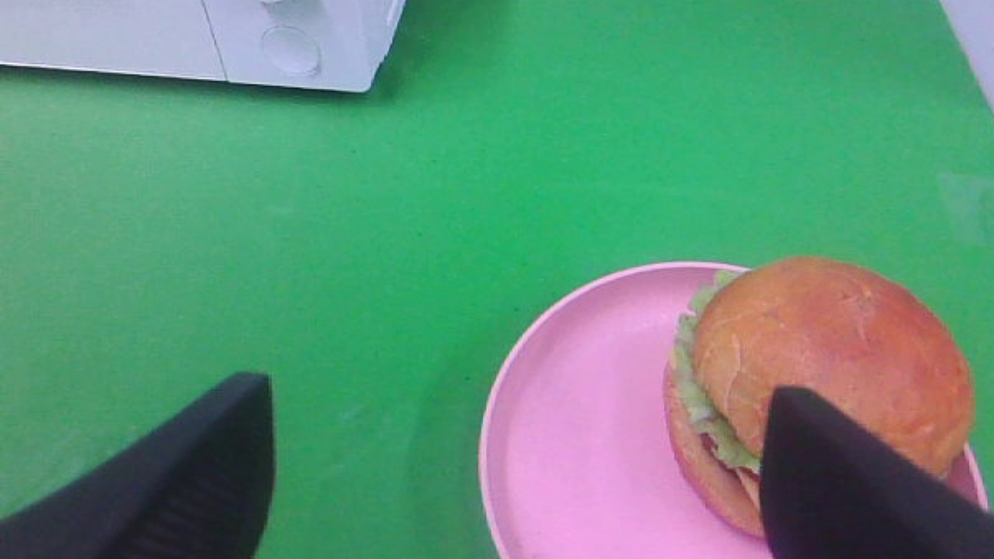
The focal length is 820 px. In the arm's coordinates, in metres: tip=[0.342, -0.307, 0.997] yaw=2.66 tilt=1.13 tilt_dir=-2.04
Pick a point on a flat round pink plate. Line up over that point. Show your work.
Flat round pink plate: pixel (610, 502)
Where the gripper would land: below the picture
Error right in the picture ≈ 0.034 m
Error up in the picture ≈ 0.103 m
Picture right, in the arm's axes = (cos(yaw), sin(yaw)) = (cos(2.66), sin(2.66)) = (-0.886, 0.463)
Picture up, in the arm's axes = (-sin(yaw), cos(yaw)) = (-0.463, -0.886)
Move = error right * picture right + error up * picture up = 0.034 * (-0.886, 0.463) + 0.103 * (-0.463, -0.886) = (-0.078, -0.076) m
New position = tip + move = (0.342, -0.307) + (-0.078, -0.076) = (0.264, -0.383) m
Length of the move = sqrt((-0.078)^2 + (-0.076)^2) = 0.109 m
Lined up before the move (within 0.02 m)? 0.109 >= 0.02, so no
